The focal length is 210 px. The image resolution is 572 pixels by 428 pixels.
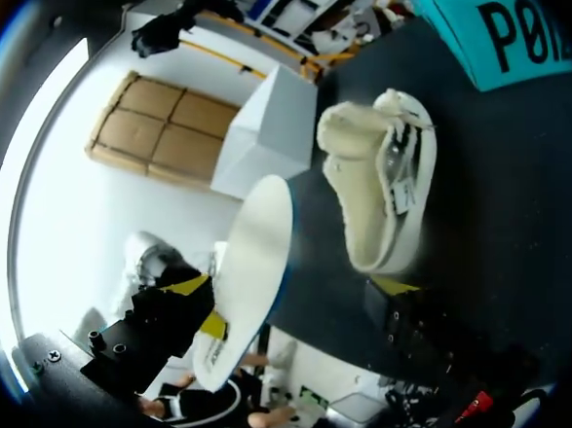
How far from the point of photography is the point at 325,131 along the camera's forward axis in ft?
0.742

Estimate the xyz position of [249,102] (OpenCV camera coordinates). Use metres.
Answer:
(-0.128, -0.388, 0.640)

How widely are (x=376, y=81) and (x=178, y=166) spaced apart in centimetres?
133.5

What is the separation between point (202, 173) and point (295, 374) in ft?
5.407

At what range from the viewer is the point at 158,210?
1.277 metres

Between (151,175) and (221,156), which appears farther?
(151,175)

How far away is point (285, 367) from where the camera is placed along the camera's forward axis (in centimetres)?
132.7

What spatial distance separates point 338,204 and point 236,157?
540 millimetres

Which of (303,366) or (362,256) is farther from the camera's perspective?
(303,366)

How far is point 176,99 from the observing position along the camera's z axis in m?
1.313

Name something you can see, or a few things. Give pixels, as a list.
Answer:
- shoe (378,192)
- insole (252,259)

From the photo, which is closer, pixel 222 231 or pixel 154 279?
pixel 154 279

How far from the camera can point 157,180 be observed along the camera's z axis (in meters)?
1.290

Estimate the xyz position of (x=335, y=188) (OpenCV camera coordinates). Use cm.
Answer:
(5.9, -3.1, 24.2)

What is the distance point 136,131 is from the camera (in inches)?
44.52

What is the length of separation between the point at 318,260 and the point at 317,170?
0.629ft

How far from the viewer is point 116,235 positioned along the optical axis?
107.1cm

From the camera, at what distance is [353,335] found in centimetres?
24.8
